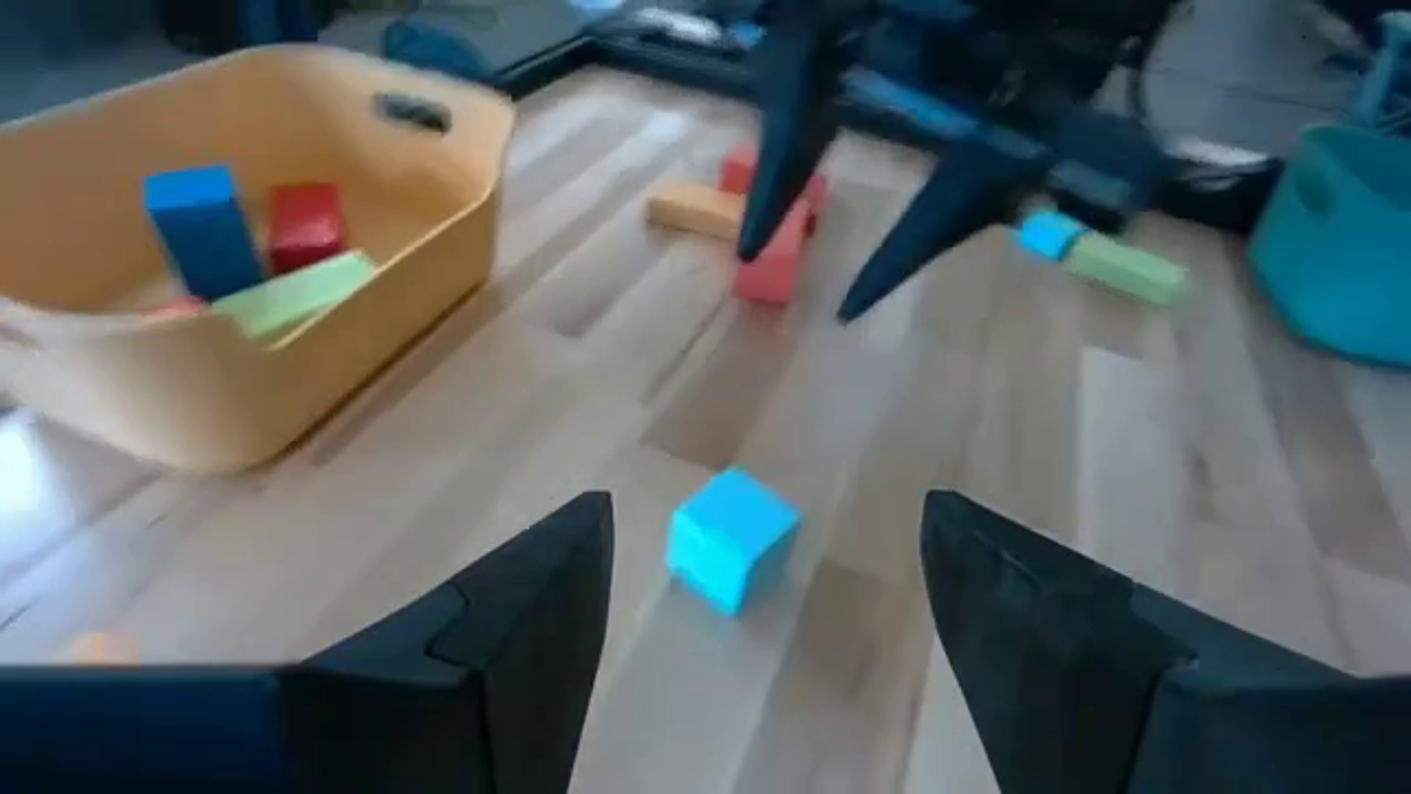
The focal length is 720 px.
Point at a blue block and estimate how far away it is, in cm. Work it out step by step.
Location: (733, 526)
Edge pixels: (694, 590), (768, 491)
Apparent span = √((768 - 694)² + (590 - 491)²) = 124 px
Real span ≈ 4.1 cm
Depth = focal length · real span / apparent span = 720 · 4.1 / 124 = 23.8 cm
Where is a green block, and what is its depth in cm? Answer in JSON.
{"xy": [1134, 272], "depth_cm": 40.8}
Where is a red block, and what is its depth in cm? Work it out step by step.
Location: (305, 217)
Edge pixels: (272, 228), (345, 228)
Apparent span = 345 - 272 = 73 px
Real span ≈ 3.1 cm
Depth = focal length · real span / apparent span = 720 · 3.1 / 73 = 30.6 cm
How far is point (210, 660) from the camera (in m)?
0.207
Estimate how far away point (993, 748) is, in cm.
8.6
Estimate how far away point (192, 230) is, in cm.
27.3
